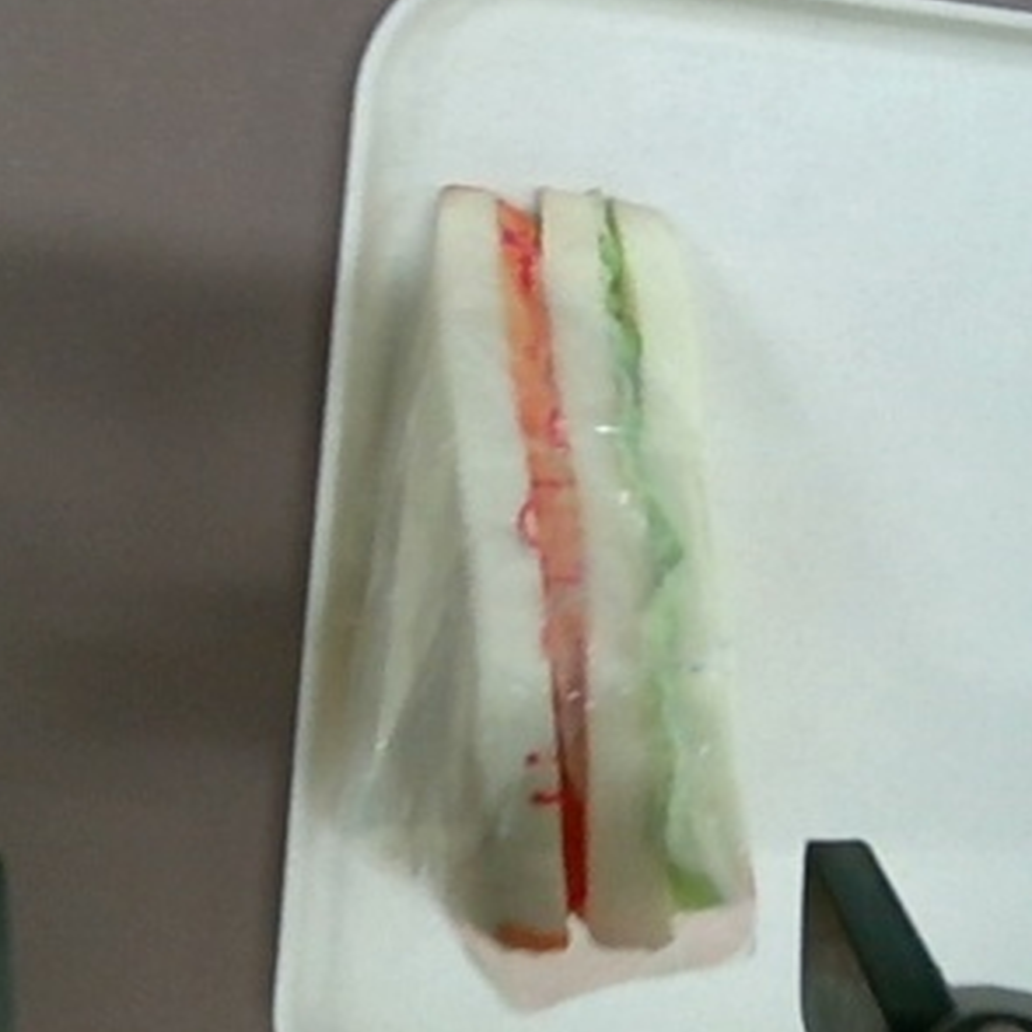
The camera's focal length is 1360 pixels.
Need the sandwich's length. Use cm.
Answer: Lengthwise, the sandwich comes in at around 18 centimeters.
what is distance of the sandwich to the camera
Use cm.
Answer: The sandwich appears at a camera distance of 23 centimeters.
